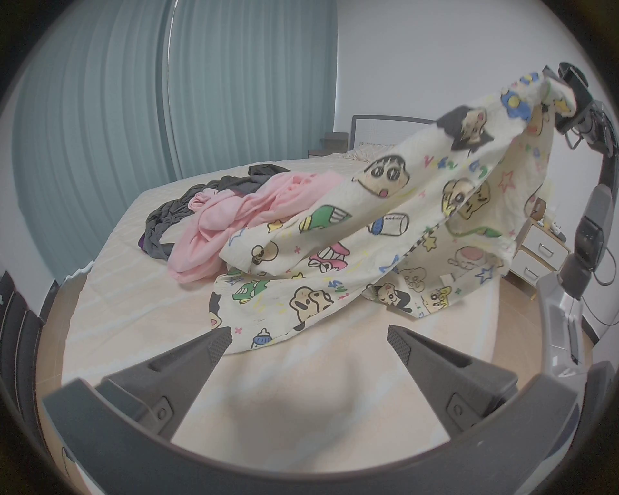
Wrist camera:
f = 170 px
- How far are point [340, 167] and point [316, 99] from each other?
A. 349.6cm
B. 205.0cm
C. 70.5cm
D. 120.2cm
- D
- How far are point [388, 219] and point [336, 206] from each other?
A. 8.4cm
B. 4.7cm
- B
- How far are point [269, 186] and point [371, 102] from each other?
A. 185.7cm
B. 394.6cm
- A
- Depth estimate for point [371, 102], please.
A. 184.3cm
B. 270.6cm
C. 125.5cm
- C
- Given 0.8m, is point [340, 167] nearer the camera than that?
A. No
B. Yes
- A
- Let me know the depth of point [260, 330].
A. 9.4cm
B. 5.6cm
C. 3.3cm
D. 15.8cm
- D
